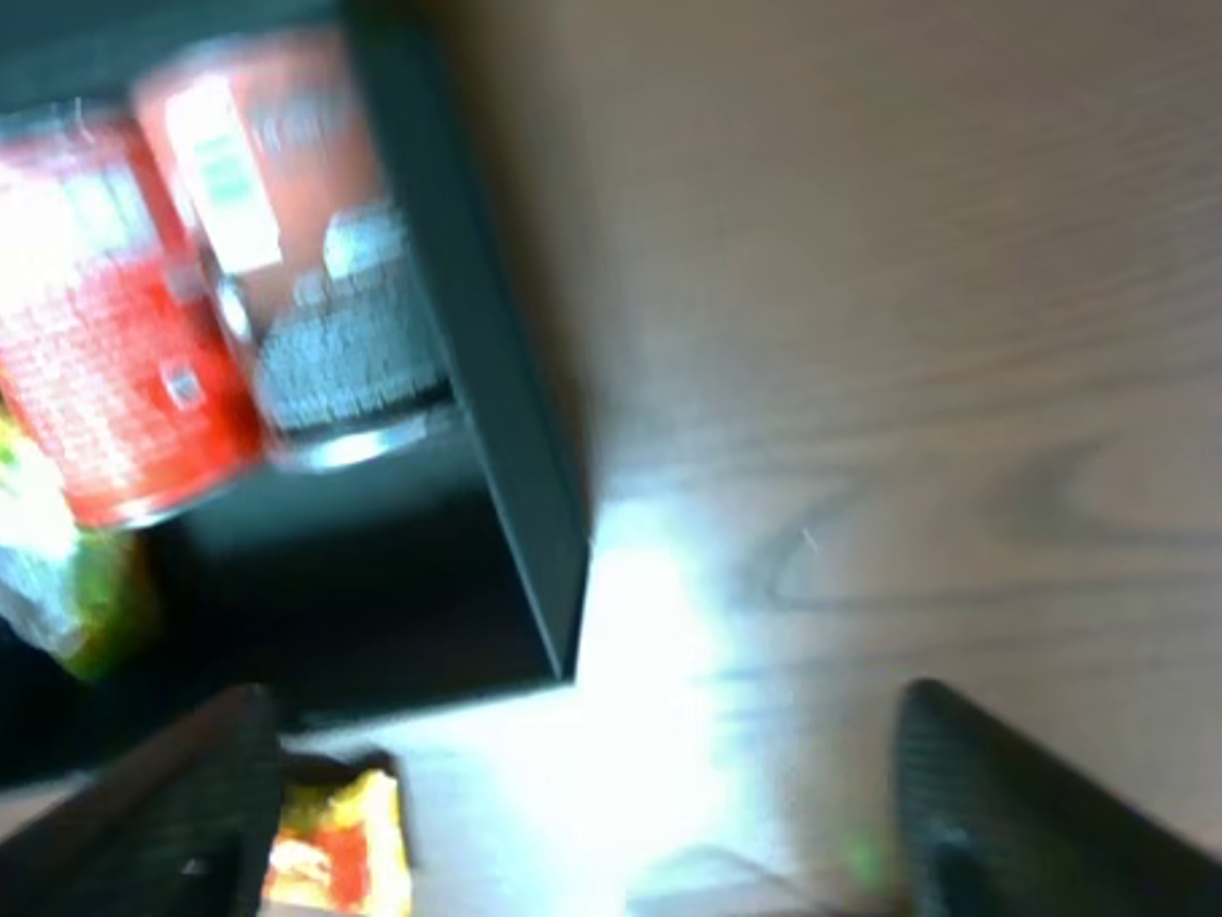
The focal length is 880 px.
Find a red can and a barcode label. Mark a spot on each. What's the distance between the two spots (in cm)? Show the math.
Red can: at (33, 198), depth ~ 21.6 cm
Barcode label: at (200, 120), depth ~ 20.5 cm
Gap across the image ~ 4.9 cm
Depth gap = 21.6 - 20.5 = 1.1 cm
Distance = sqrt(gap across the image**2 + depth gap**2) = sqrt(4.9**2 + 1.1**2) = 5.0 cm
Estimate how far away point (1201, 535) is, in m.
0.293
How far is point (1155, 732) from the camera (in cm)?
32.0
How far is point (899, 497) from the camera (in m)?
0.297
